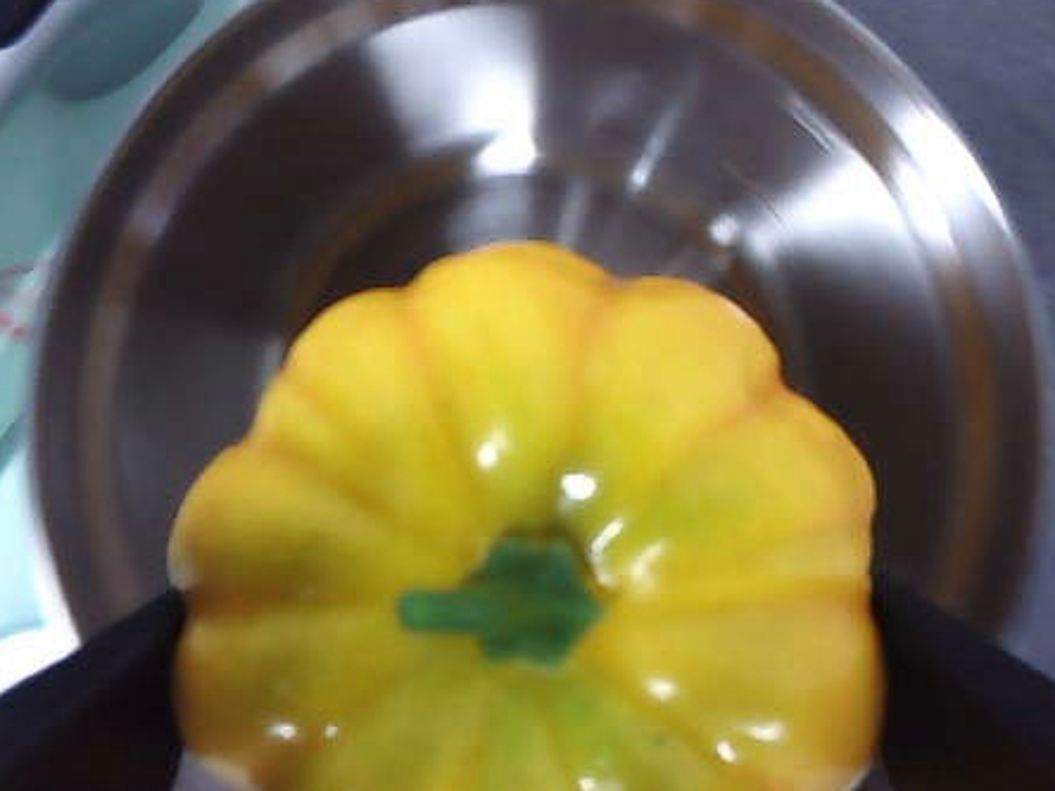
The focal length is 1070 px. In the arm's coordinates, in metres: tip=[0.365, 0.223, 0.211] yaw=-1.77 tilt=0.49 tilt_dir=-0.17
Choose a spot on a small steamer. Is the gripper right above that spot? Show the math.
Small steamer: at (533, 224)
Going straight down, the gripper lands at: (536, 619)
Gap right in the picture ≈ -0.002 m
Gap up in the picture ≈ 0.065 m
Picture right, in the arm's axes = (cos(yaw), sin(yaw)) = (cos(-1.77), sin(-1.77)) = (-0.198, -0.980)
Picture up, in the arm's axes = (-sin(yaw), cos(yaw)) = (0.980, -0.198)
Move = gap right · picture right + gap up · picture up = -0.002 · (-0.198, -0.980) + 0.065 · (0.980, -0.198) = (0.064, -0.011) m
New position = tip + move = (0.365, 0.223) + (0.064, -0.011) = (0.429, 0.212) m
Distance to move = √(0.064² + (-0.011)²) = 0.065 m
Lined up (within 0.02 m)? 0.065 ≥ 0.02, so no
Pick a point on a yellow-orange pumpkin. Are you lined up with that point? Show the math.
Yellow-orange pumpkin: at (531, 583)
Going straight down, the gripper lands at: (536, 619)
Gap right in the picture ≈ -0.001 m
Gap up in the picture ≈ 0.006 m
Picture right, in the arm's axes = (cos(yaw), sin(yaw)) = (cos(-1.77), sin(-1.77)) = (-0.198, -0.980)
Picture up, in the arm's axes = (-sin(yaw), cos(yaw)) = (0.980, -0.198)
Move = gap right · picture right + gap up · picture up = -0.001 · (-0.198, -0.980) + 0.006 · (0.980, -0.198) = (0.006, 0.000) m
New position = tip + move = (0.365, 0.223) + (0.006, 0.000) = (0.371, 0.223) m
Distance to move = √(0.006² + 0.000²) = 0.006 m
Lined up (within 0.02 m)? 0.006 < 0.02, so yes
